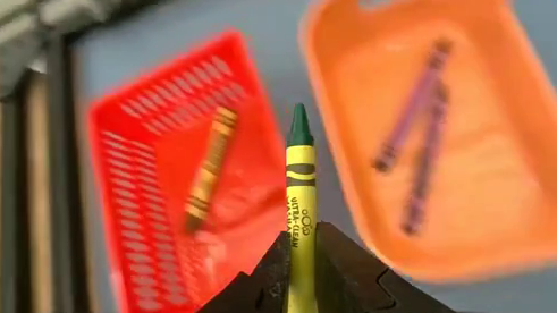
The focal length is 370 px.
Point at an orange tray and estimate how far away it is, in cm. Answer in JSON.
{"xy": [453, 127], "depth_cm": 21.8}
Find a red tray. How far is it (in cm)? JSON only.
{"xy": [169, 195], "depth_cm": 27.3}
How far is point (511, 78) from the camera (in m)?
0.193
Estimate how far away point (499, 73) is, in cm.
20.2
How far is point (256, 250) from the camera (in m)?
0.241
